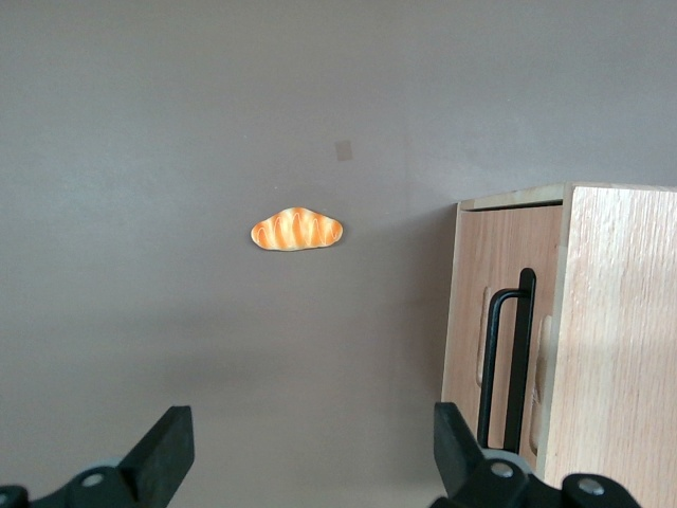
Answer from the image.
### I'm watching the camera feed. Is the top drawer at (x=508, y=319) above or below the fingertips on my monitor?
above

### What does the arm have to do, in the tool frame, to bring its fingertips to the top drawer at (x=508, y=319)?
right by 189 mm, down by 54 mm and forward by 261 mm

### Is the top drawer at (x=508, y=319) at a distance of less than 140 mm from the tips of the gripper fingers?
nope

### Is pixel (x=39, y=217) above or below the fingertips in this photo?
above

